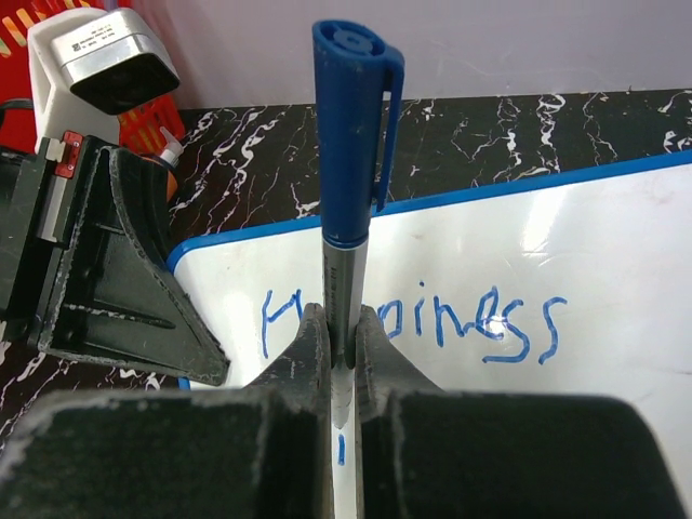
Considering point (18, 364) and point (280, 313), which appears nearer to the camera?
point (280, 313)

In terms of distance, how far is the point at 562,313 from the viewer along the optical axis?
0.178 meters

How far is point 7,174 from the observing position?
7.62 inches

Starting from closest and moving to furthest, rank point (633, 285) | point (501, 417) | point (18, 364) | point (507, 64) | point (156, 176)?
point (501, 417)
point (633, 285)
point (156, 176)
point (18, 364)
point (507, 64)

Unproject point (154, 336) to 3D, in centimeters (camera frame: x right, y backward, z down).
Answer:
(-9.5, -20.3, 3.5)

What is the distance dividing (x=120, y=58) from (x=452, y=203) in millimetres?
158

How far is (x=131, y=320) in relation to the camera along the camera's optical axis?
198 mm

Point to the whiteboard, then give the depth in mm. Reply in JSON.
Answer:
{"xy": [606, 270], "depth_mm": 175}

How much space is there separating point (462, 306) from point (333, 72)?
14.1 centimetres

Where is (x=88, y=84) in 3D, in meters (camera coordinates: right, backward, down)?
(-0.117, -0.186, -0.080)

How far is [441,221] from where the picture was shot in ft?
0.612

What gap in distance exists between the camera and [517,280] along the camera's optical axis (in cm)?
18.1

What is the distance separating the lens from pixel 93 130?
204 mm

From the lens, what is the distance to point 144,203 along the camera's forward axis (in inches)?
8.54

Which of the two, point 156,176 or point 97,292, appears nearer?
point 97,292

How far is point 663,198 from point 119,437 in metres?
0.206

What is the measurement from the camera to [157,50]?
0.192 metres

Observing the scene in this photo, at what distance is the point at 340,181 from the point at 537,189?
0.431ft

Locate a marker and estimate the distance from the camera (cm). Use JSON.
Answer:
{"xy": [348, 141], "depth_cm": 7.1}
